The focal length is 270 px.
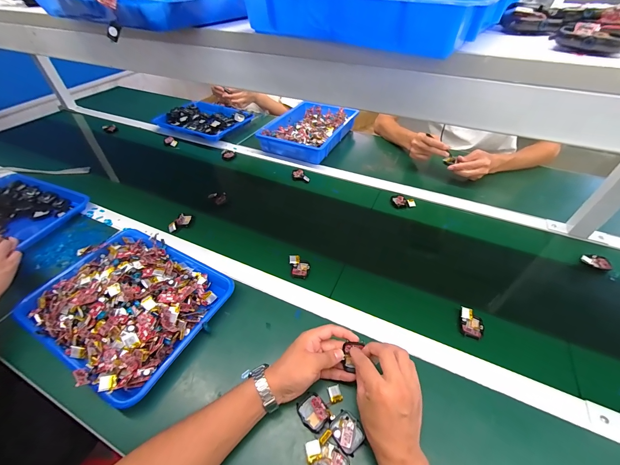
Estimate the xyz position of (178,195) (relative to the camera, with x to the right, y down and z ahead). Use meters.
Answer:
(-0.849, -0.243, 1.757)

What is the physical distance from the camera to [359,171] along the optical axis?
0.848 meters

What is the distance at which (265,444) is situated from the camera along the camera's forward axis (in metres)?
0.368

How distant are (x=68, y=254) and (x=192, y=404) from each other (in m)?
0.473

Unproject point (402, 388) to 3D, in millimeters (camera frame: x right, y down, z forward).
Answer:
(110, 185, 322)

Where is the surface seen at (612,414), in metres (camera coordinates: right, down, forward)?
(0.428, 0.257, 0.384)

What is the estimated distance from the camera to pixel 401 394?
31.6cm

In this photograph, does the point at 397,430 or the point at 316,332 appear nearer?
the point at 397,430

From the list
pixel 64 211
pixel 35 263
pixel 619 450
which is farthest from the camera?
pixel 64 211

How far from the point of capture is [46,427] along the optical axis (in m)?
0.532

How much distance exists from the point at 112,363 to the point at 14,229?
538 mm

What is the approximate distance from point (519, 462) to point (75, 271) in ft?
2.626

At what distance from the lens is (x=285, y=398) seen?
1.244 ft

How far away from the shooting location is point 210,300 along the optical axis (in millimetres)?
512

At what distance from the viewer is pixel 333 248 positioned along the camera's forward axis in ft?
2.258

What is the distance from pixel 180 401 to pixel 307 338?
21.6 centimetres

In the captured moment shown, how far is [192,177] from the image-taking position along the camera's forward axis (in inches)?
70.51

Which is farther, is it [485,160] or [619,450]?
[485,160]

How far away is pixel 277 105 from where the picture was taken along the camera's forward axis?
1144mm

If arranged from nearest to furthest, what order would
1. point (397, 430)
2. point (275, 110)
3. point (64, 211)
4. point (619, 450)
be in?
point (397, 430) → point (619, 450) → point (64, 211) → point (275, 110)

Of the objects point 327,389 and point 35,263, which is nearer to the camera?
point 327,389

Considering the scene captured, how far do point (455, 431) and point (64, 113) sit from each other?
1762mm

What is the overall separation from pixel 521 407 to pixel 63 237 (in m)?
0.952
